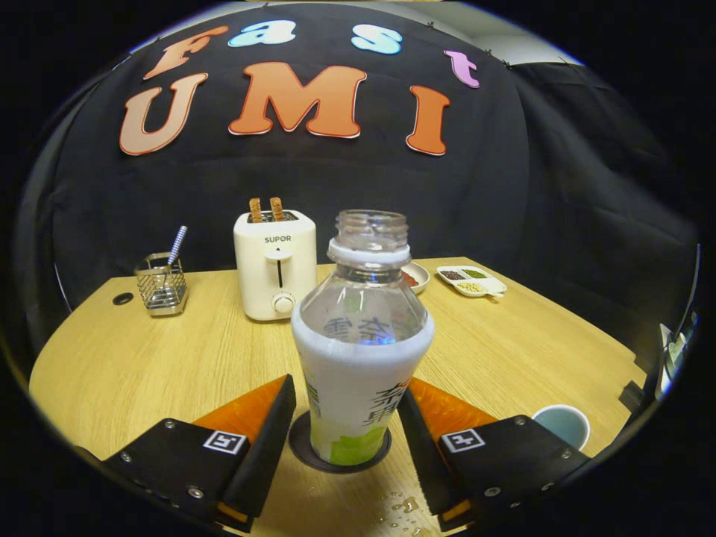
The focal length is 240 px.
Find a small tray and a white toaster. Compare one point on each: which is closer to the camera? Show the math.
Small tray: pixel (457, 274), depth ≈ 58.9 cm
White toaster: pixel (275, 245), depth ≈ 30.5 cm
Compare the depths: 30.5 < 58.9
Closer to the camera: white toaster
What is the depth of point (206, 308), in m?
0.358
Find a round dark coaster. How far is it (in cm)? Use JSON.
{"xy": [298, 438], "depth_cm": 16.7}
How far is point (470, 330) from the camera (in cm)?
36.4
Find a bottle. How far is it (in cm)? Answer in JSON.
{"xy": [361, 321], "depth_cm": 8.6}
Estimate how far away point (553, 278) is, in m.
0.792
